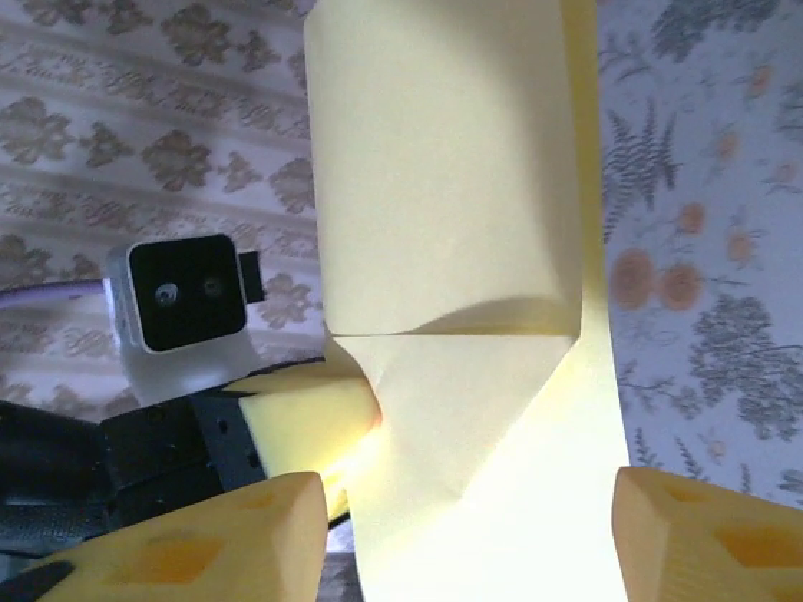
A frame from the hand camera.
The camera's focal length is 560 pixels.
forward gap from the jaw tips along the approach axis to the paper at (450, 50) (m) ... 0.073
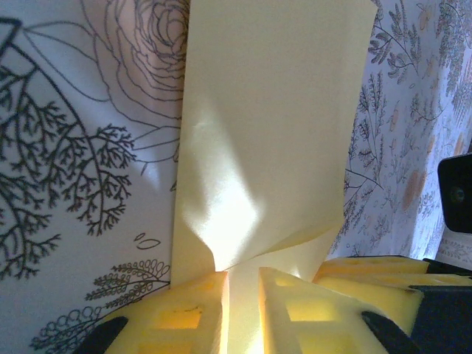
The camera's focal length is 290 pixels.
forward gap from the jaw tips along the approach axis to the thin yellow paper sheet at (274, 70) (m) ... 0.025
